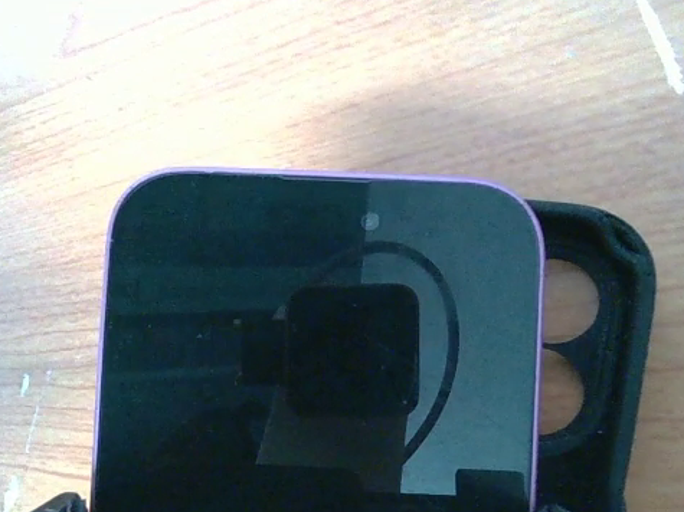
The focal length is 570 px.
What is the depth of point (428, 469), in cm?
9.0
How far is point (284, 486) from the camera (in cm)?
9.0
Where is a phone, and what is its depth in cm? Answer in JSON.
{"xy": [313, 492], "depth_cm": 9.0}
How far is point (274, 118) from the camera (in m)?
0.157
